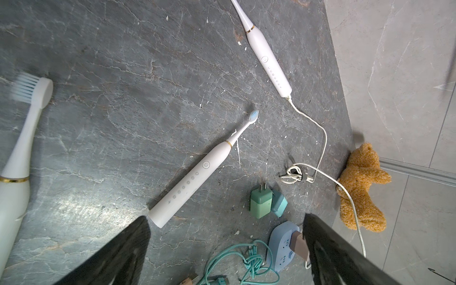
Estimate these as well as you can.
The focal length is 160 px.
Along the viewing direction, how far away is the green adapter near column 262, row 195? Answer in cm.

30.8 cm.

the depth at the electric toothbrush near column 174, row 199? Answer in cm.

19.9 cm.

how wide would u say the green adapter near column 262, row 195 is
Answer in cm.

4.4 cm.

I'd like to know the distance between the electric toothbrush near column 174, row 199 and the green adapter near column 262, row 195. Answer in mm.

175 mm.

